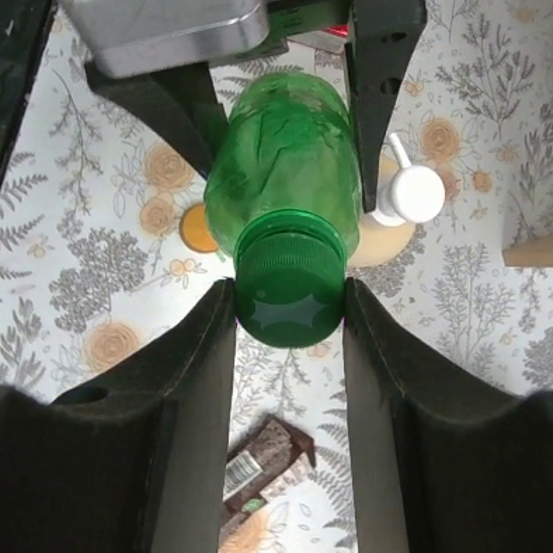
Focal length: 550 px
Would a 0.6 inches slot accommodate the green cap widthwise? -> no
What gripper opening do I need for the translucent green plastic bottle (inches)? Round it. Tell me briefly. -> Approximately 2 inches.
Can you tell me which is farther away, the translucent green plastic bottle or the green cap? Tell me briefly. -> It's the translucent green plastic bottle.
